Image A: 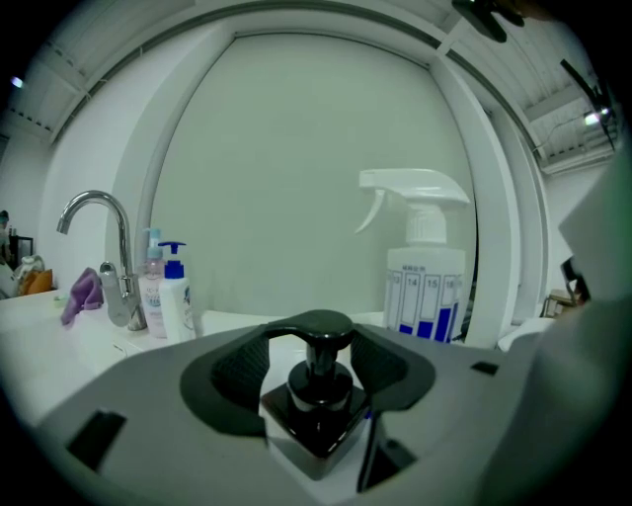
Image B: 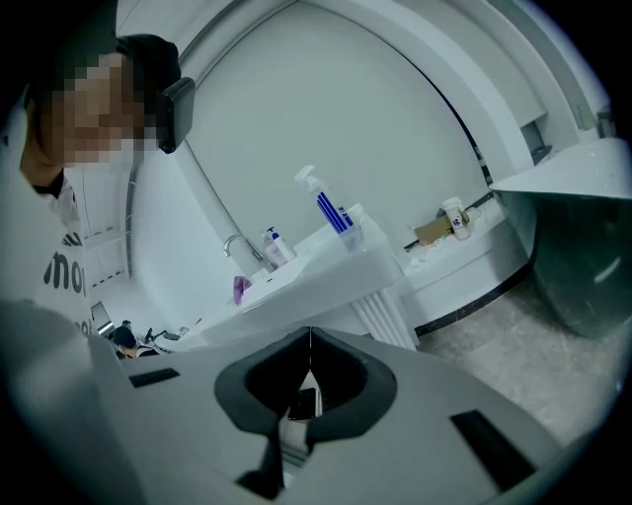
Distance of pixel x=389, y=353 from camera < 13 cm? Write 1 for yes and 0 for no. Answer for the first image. 1
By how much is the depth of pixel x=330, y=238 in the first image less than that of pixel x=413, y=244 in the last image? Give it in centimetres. 29.6 cm
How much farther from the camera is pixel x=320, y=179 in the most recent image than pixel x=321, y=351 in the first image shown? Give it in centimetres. 32.5 cm
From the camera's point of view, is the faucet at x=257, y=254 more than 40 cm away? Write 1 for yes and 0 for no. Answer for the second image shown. 1
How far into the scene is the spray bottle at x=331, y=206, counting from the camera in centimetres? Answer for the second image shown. 41.8 cm
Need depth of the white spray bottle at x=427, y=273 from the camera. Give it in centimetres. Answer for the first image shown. 8.3 cm
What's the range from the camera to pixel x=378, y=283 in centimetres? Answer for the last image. 13.8 cm
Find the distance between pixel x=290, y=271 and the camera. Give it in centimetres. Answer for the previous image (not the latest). 44.1 cm
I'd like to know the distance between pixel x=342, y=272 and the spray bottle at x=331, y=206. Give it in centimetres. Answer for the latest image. 31.7 cm
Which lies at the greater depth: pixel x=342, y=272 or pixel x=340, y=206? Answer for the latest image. Pixel x=340, y=206
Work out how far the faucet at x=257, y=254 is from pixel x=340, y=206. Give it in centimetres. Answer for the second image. 46.8 cm
